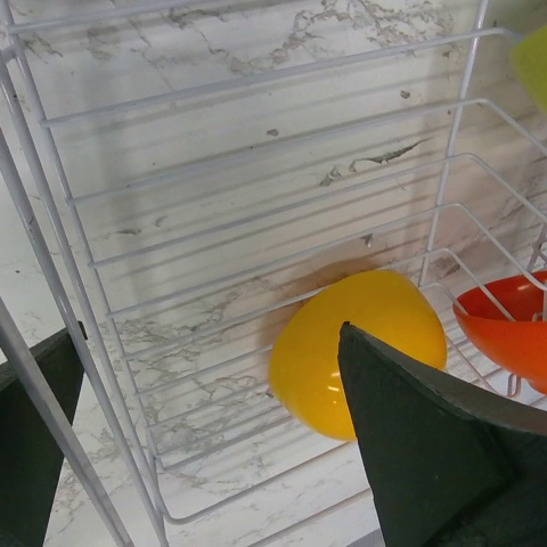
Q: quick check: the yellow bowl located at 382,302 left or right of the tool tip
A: I'm going with right.
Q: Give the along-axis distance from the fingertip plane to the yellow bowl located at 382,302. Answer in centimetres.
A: The yellow bowl located at 382,302 is 6.2 centimetres ahead.
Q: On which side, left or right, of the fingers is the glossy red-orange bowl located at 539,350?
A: My answer: right.
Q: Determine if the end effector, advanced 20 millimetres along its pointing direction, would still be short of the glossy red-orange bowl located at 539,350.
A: Yes
